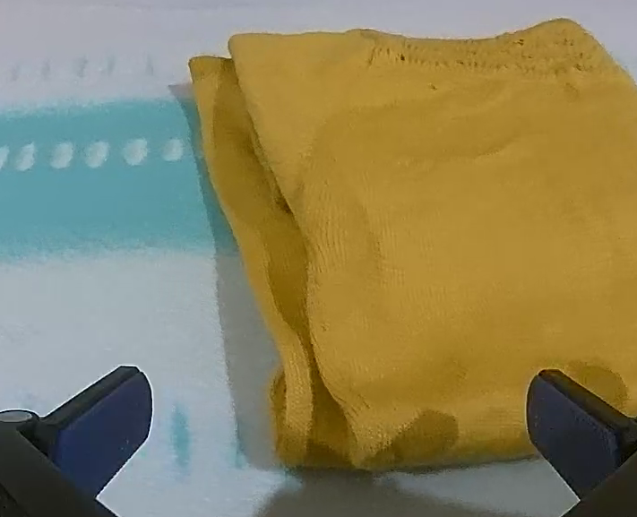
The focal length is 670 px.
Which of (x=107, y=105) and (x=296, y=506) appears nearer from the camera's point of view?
(x=296, y=506)

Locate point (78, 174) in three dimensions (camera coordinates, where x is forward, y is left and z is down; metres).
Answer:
(0.283, 0.107, -0.037)

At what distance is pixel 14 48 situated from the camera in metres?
0.357

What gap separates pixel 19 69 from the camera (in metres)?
0.341

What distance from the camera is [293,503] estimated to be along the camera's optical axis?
0.623ft

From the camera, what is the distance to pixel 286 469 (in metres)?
0.197

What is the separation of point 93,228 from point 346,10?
222 mm

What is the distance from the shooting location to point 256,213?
266mm

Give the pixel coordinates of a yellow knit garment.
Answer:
[464,245]

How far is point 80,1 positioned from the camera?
1.305 ft

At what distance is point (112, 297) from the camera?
0.786 feet

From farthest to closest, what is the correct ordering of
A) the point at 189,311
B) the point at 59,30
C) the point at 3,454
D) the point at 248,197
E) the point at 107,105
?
the point at 59,30, the point at 107,105, the point at 248,197, the point at 189,311, the point at 3,454

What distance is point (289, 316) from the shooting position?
23.0 centimetres

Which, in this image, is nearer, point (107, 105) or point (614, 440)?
point (614, 440)

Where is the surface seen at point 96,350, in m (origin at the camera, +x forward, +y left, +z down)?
(0.224, 0.078, 0.033)

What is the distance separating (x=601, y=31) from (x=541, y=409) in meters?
0.354

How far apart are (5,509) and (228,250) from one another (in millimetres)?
185

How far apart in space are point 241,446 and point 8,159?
18.3cm
